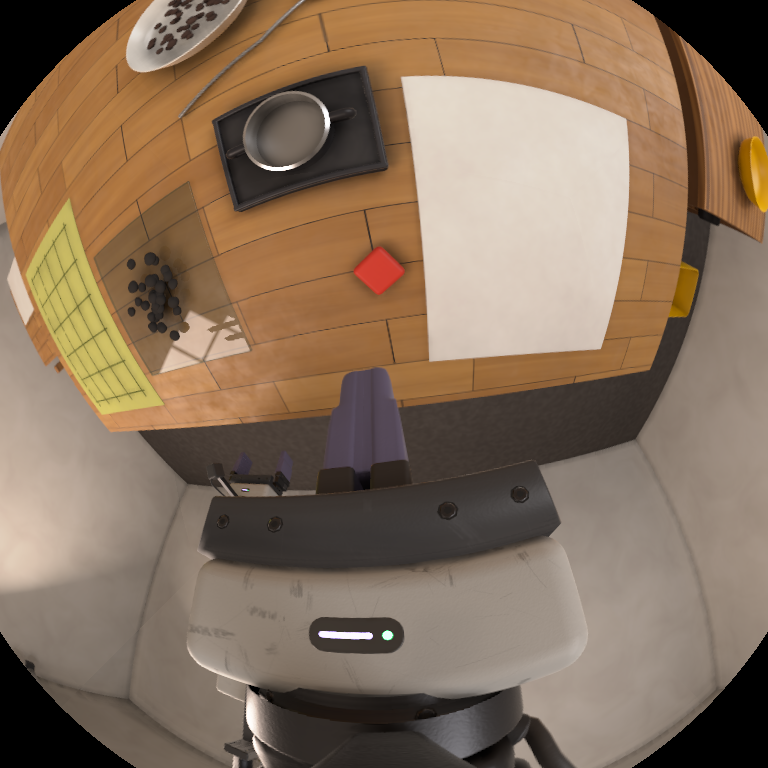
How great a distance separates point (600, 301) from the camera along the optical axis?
1.139 ft

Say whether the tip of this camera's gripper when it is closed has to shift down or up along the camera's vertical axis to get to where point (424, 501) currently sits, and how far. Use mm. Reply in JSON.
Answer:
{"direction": "down", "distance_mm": 20}

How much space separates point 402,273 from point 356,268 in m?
0.060

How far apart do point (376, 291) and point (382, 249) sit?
5.8 centimetres

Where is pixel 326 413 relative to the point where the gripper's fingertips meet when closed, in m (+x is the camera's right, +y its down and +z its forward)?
(-0.105, 0.049, 0.387)

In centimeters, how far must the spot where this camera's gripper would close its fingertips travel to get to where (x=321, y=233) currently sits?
28.4

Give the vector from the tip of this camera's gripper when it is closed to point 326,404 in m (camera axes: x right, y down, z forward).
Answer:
(-0.101, 0.030, 0.372)

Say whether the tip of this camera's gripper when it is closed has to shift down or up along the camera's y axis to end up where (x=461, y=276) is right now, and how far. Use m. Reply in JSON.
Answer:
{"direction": "up", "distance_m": 0.154}

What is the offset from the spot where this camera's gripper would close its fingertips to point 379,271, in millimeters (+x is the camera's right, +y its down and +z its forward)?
(0, -153, 204)

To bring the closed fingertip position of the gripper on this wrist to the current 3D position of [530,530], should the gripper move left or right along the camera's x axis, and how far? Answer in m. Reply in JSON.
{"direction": "right", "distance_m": 0.037}

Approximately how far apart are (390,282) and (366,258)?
0.045 metres

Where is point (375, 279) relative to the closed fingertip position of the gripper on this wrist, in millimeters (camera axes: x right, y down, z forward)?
(-6, -144, 211)

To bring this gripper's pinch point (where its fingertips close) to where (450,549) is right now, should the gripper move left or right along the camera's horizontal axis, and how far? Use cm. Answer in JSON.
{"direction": "right", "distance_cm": 1.9}

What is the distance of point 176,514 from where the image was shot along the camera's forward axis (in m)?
2.048

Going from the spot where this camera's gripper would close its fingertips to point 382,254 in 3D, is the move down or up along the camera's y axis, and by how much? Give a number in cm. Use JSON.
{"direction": "up", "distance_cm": 17.1}

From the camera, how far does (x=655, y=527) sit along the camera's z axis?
115.6 centimetres

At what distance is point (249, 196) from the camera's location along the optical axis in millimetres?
261

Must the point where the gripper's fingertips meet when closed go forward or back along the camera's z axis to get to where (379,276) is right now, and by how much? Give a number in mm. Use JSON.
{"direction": "forward", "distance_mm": 209}

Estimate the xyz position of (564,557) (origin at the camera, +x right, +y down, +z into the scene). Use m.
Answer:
(0.039, 0.037, 0.042)

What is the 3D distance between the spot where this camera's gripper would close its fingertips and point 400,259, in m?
0.270
